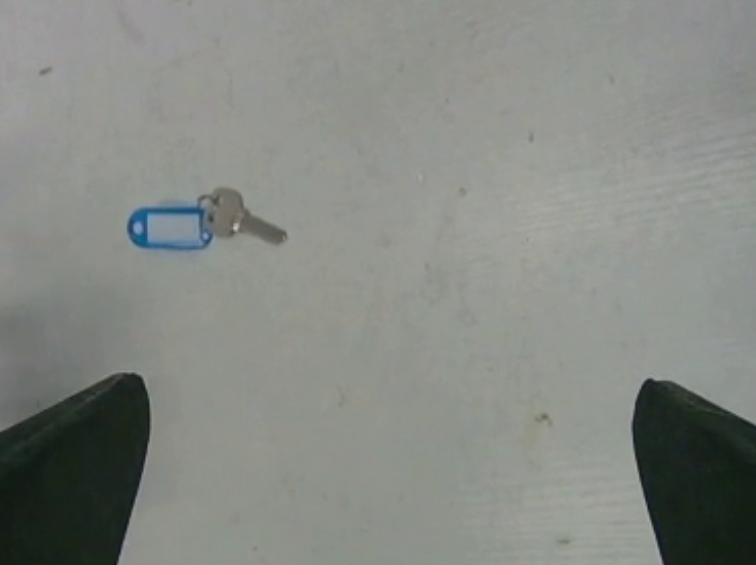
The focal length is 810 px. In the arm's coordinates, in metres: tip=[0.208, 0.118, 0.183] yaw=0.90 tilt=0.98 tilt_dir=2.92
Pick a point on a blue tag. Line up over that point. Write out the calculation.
Blue tag: at (175, 226)
Going straight down, the gripper lands at: (657, 330)
Error right in the image ~ -0.250 m
Error up in the image ~ 0.045 m
Image right, in the arm's axes = (cos(yaw), sin(yaw)) = (cos(0.90), sin(0.90)) = (0.622, 0.783)
Image up, in the arm's axes = (-sin(yaw), cos(yaw)) = (-0.783, 0.622)
Move = error right * image right + error up * image up = -0.250 * (0.622, 0.783) + 0.045 * (-0.783, 0.622) = (-0.191, -0.168) m
Goal = tip + move = (0.208, 0.118) + (-0.191, -0.168) = (0.017, -0.050) m
Distance to move = sqrt((-0.191)**2 + (-0.168)**2) = 0.254 m
Lined up to begin with (within 0.02 m)? 0.254 >= 0.02, so no
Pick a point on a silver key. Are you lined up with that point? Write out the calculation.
Silver key: at (230, 220)
Going straight down, the gripper lands at: (657, 330)
Error right in the image ~ -0.215 m
Error up in the image ~ 0.048 m
Image right, in the arm's axes = (cos(yaw), sin(yaw)) = (cos(0.90), sin(0.90)) = (0.622, 0.783)
Image up, in the arm's axes = (-sin(yaw), cos(yaw)) = (-0.783, 0.622)
Move = error right * image right + error up * image up = -0.215 * (0.622, 0.783) + 0.048 * (-0.783, 0.622) = (-0.171, -0.138) m
Goal = tip + move = (0.208, 0.118) + (-0.171, -0.138) = (0.037, -0.020) m
Distance to move = sqrt((-0.171)**2 + (-0.138)**2) = 0.220 m
Lined up (within 0.02 m)? 0.220 >= 0.02, so no
